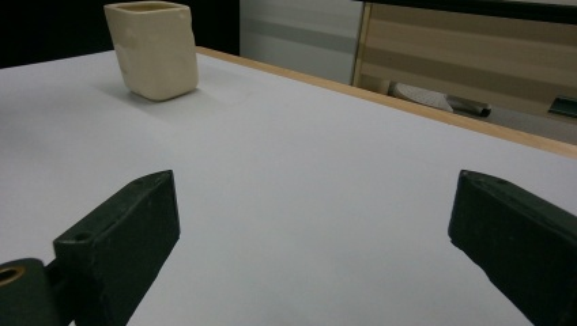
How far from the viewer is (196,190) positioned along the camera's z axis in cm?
24.2

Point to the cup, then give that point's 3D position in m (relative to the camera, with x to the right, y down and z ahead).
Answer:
(155, 46), at (-0.154, -0.135, 0.344)

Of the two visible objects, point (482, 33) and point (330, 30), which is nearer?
point (482, 33)

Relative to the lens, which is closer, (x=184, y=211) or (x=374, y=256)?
(x=374, y=256)

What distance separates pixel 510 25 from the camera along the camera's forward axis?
1073 millimetres

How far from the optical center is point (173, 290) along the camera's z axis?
0.17m

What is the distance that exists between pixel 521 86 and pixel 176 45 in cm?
131.8

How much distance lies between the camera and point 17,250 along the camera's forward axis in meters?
0.19

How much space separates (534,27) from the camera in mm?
1041

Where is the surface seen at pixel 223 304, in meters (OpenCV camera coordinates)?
(-0.035, 0.079, 0.162)

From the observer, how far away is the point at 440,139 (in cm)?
33.4

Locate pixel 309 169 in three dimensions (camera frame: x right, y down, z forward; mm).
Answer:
(20, 6, 275)

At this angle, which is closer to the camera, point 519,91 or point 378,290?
point 378,290

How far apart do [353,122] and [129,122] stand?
0.26m

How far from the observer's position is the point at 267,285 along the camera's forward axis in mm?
173

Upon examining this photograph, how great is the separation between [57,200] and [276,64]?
160.4 cm

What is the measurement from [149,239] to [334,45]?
61.06 inches

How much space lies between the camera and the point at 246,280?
0.576ft
